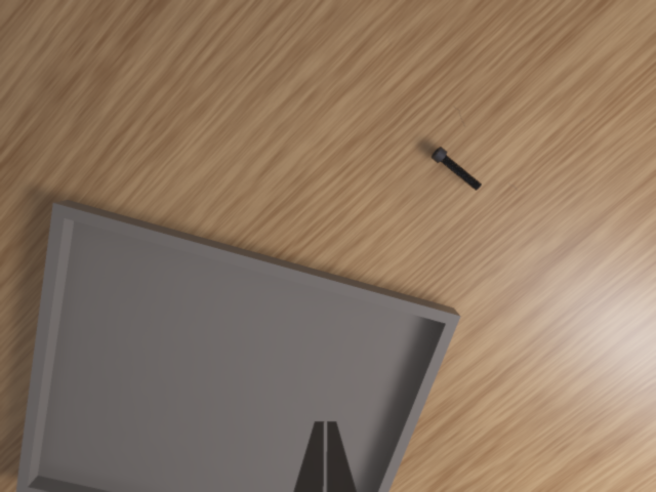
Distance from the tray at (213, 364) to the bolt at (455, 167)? The distance is about 18.0 cm.
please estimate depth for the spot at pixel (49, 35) That's 19.5 cm.
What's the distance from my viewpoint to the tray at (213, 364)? 23.8 cm, roughly.
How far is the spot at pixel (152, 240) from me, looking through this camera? 20.9 cm, roughly.
